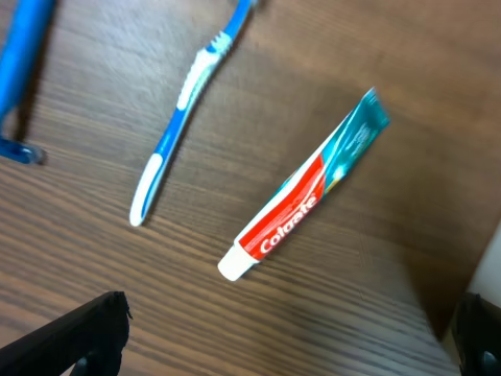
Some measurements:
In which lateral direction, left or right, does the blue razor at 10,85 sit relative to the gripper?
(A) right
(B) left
B
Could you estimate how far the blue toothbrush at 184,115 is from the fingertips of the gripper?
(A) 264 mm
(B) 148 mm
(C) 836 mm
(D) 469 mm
B
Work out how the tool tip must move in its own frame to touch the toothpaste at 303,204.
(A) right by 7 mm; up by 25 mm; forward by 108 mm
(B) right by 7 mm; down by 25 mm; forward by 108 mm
B
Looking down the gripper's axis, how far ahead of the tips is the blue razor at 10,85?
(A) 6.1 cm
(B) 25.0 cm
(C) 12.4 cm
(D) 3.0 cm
C
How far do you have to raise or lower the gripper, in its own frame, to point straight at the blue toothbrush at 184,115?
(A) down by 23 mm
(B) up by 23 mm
B
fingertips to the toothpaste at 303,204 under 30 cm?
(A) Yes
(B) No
A
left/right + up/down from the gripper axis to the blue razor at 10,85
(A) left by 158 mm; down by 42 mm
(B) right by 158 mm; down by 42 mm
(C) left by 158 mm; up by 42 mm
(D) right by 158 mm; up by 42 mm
C
